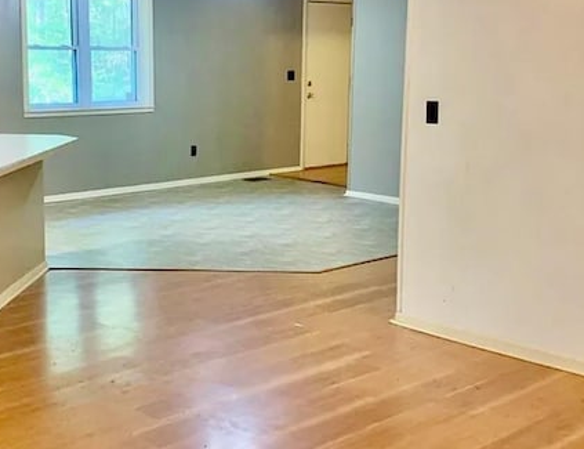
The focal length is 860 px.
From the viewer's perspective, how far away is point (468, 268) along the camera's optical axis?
3.96 metres

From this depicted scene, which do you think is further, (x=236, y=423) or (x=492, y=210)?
(x=492, y=210)

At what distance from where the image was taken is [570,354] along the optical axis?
368 centimetres

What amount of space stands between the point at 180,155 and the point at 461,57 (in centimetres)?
497

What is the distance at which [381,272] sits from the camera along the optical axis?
5.26m

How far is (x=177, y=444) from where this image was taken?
2901 mm

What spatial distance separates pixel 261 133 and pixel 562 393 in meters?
6.11

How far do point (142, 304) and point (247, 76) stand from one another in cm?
483

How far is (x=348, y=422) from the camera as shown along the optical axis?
10.2 ft

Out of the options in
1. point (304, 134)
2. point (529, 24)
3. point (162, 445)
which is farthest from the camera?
point (304, 134)

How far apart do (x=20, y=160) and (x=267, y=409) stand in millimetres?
1773

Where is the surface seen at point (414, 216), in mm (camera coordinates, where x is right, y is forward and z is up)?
(581, 4113, 40)

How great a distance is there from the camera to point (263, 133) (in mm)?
9188

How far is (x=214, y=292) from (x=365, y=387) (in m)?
1.52

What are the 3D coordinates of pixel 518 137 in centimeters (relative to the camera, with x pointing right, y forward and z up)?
(96, 371, 37)

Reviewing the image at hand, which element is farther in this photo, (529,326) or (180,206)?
(180,206)

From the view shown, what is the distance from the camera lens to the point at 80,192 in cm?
767

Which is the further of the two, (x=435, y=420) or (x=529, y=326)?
(x=529, y=326)

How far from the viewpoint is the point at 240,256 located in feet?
18.4

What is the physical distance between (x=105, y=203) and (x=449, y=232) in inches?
165

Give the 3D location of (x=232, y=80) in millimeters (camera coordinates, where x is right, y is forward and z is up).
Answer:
(-611, 8757, 1480)

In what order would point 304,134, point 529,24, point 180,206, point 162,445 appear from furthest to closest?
point 304,134 > point 180,206 > point 529,24 > point 162,445

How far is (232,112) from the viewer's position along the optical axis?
28.9 feet
